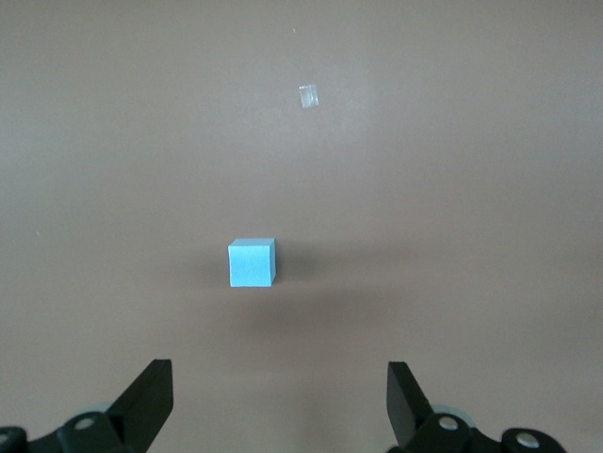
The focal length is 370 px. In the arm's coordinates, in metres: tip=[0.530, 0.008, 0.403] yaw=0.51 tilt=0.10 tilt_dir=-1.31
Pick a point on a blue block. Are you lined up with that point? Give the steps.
Blue block: at (252, 257)
Spot straight below the gripper: (304, 222)
Gap right in the image ≈ -0.076 m
Gap up in the image ≈ -0.041 m
Image right, in the arm's axes = (cos(yaw), sin(yaw)) = (cos(0.51), sin(0.51)) = (0.873, 0.488)
Image up, in the arm's axes = (-sin(yaw), cos(yaw)) = (-0.488, 0.873)
Move = gap right × image right + gap up × image up = -0.076 × (0.873, 0.488) + (-0.041) × (-0.488, 0.873) = (-0.046, -0.073) m
New position = tip + move = (0.530, 0.008) + (-0.046, -0.073) = (0.484, -0.065) m
Length of the move = √((-0.046)² + (-0.073)²) = 0.086 m
Lined up (within 0.02 m)? 0.086 ≥ 0.02, so no
